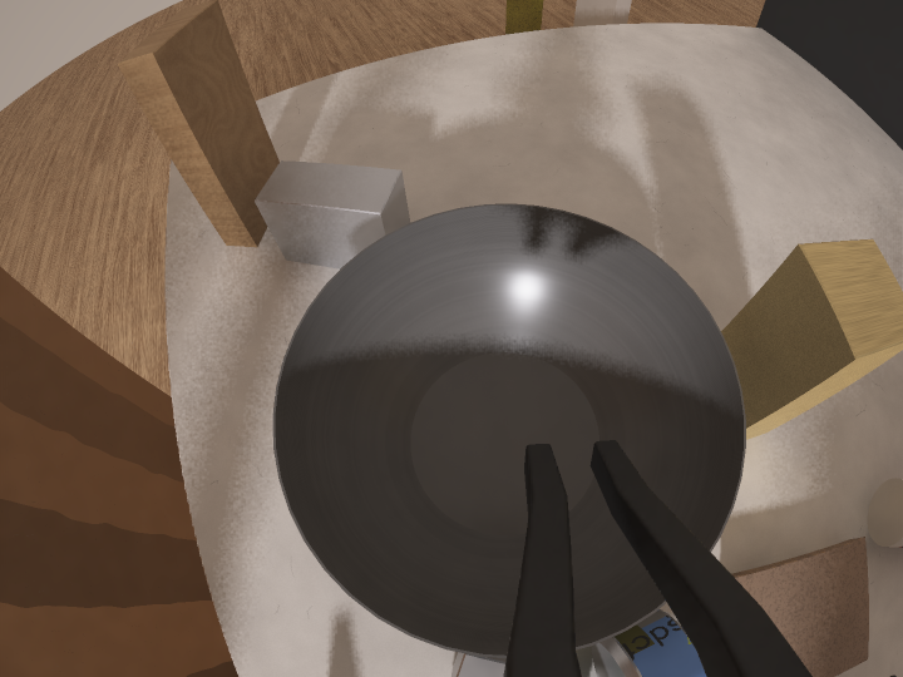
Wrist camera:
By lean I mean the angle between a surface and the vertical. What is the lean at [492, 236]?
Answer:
18°
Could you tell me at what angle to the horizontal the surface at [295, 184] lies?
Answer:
0°
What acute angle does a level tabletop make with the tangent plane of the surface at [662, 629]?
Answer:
62°
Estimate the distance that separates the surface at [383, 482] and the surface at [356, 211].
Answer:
15.2cm
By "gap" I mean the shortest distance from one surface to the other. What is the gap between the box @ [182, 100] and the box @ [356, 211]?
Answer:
3.1cm
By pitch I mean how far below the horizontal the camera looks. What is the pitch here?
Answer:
63°
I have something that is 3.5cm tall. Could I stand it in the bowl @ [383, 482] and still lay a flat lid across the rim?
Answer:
yes
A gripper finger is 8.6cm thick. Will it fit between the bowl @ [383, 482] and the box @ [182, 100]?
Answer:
yes
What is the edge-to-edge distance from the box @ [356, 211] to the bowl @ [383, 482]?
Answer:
3.1cm
